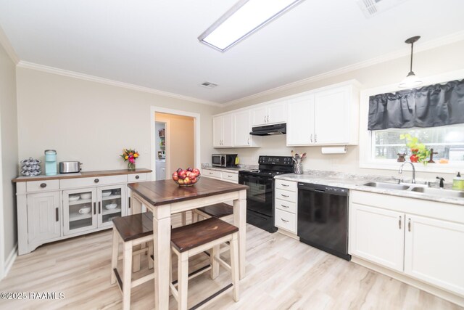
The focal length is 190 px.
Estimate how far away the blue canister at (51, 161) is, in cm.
263.7
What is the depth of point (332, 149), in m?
2.717
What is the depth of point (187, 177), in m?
1.839
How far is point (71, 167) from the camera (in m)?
2.789
